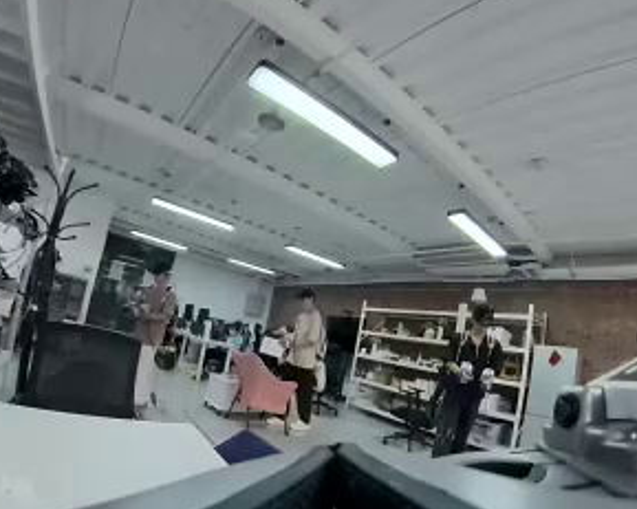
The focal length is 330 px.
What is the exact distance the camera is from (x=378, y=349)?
5181 millimetres

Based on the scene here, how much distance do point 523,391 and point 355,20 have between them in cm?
406.8

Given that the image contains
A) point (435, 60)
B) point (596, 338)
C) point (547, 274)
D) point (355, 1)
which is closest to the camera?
point (355, 1)

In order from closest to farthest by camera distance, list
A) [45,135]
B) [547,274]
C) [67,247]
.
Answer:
1. [45,135]
2. [547,274]
3. [67,247]

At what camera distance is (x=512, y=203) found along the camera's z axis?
10.660 ft

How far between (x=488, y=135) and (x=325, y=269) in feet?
12.497

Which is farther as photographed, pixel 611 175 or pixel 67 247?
pixel 67 247

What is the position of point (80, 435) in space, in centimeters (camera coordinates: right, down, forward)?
(-64.7, 47.4, 71.1)

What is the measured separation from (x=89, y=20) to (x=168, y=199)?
2.672 meters

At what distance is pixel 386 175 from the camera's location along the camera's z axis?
11.089 ft

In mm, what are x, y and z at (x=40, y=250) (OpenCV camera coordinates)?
(-1472, -51, 1484)

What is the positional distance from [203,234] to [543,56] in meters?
4.803

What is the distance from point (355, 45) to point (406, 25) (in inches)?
13.77

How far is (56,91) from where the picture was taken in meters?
2.486

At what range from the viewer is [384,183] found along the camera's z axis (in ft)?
11.711

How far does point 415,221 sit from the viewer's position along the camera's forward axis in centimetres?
426.5

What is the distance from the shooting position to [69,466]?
54.7 centimetres

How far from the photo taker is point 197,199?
4.972 meters

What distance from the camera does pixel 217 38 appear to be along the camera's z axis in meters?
2.057

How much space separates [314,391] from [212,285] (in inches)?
98.20

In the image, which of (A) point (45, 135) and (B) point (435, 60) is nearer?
(A) point (45, 135)

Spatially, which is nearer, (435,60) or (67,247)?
(435,60)

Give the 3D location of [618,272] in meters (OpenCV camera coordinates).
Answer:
(3.758, 0.147, 3.329)
